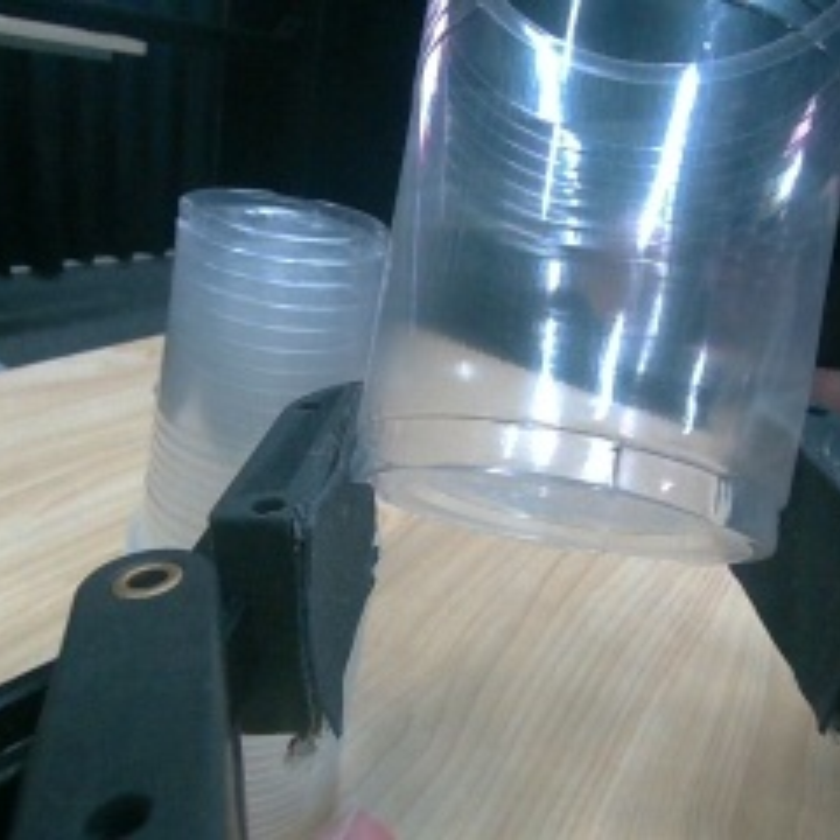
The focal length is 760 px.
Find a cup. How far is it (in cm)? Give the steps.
Position in the image: (589, 383)
Edges: (393, 221), (825, 289)
Apparent size = √((825 − 393)² + (289 − 221)²) = 437 px
Actual size ≈ 4.7 cm
Distance = focal length × actual size ÷ apparent size = 760 × 4.7 ÷ 437 = 8.2 cm
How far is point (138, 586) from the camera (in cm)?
6.9
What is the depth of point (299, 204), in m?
0.196
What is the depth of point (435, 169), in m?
0.080
